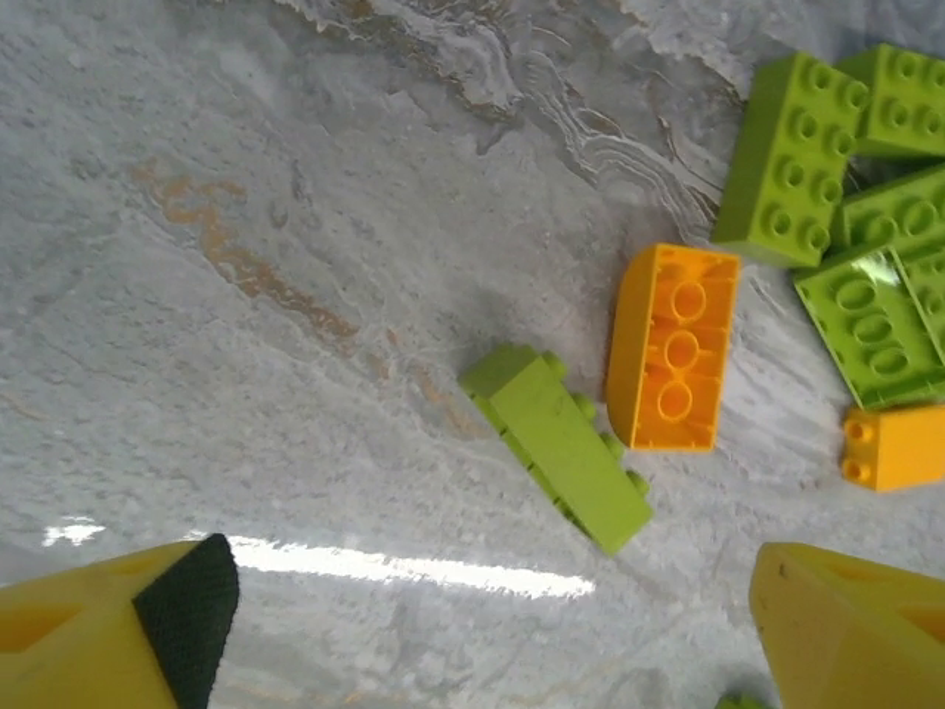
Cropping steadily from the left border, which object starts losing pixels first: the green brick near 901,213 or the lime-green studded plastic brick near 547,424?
the lime-green studded plastic brick
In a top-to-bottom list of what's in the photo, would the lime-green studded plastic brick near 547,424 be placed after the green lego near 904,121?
yes
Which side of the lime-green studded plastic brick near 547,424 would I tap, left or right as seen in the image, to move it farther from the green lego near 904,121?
right
